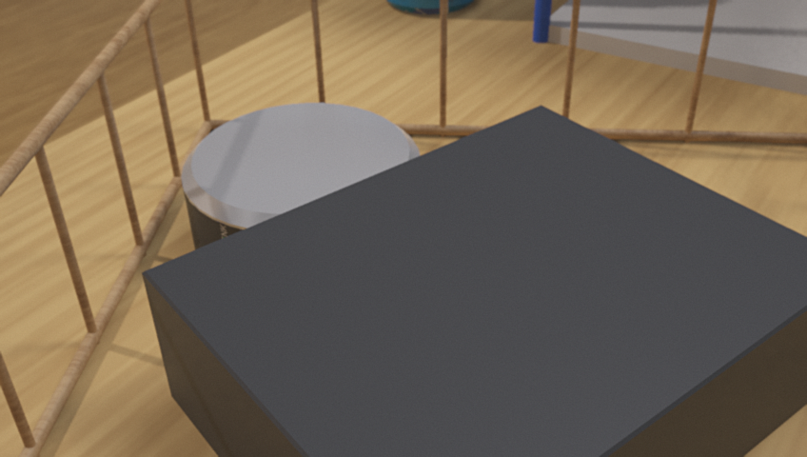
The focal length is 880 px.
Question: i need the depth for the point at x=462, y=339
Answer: Approx. 21.2 cm

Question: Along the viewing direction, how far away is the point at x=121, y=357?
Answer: Approx. 28.0 cm

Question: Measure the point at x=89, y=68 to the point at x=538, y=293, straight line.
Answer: Approx. 15.6 cm

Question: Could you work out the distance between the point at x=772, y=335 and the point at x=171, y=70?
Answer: Approx. 230.2 cm

